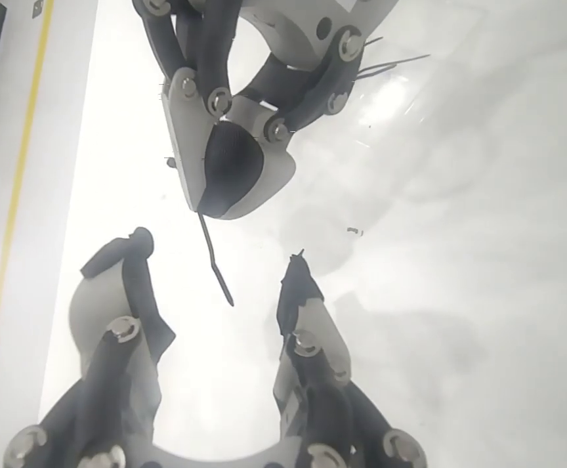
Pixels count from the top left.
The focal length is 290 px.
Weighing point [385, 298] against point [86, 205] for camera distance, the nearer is point [385, 298].
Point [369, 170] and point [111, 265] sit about 8.4 inches from each other.
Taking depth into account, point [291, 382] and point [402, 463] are 1.2 inches apart.
